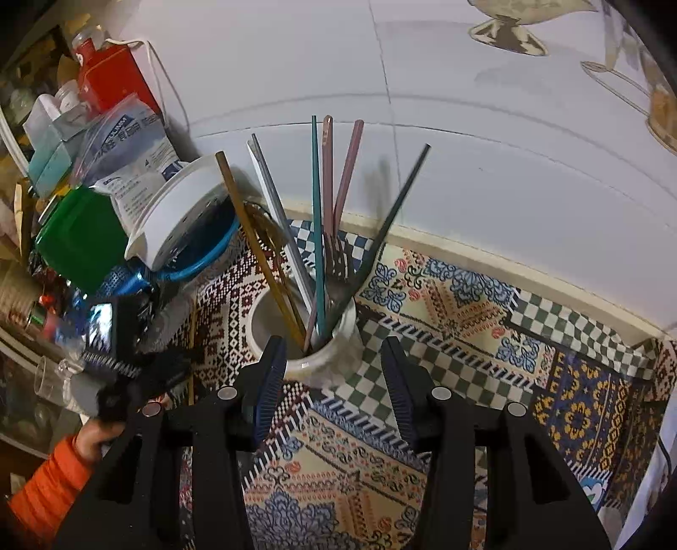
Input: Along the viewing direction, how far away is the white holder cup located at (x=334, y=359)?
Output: 187 millimetres
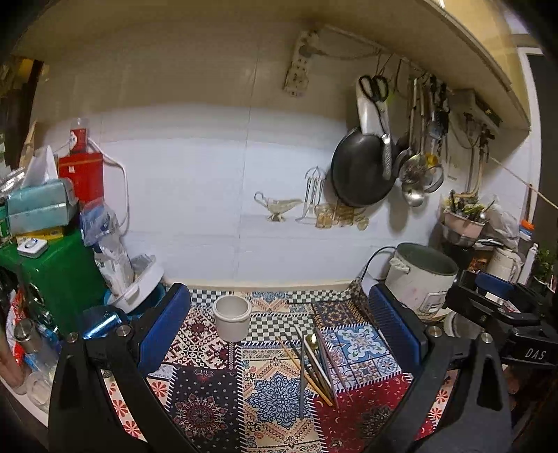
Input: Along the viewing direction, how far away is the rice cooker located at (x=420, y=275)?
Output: 517 millimetres
